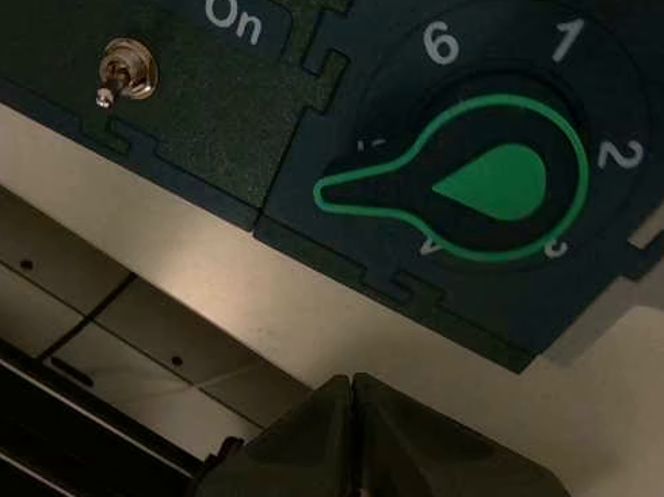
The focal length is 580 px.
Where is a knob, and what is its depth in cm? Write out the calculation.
Position in the image: (488, 187)
Edges: (327, 175), (588, 175)
Apparent size = 588 - 327 = 261 px
Physical size: about 6.1 cm
Distance = focal length * physical size / apparent size = 580 * 6.1 / 261 = 13.6 cm
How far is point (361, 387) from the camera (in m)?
0.128
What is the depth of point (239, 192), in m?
0.178
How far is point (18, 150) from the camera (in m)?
0.295
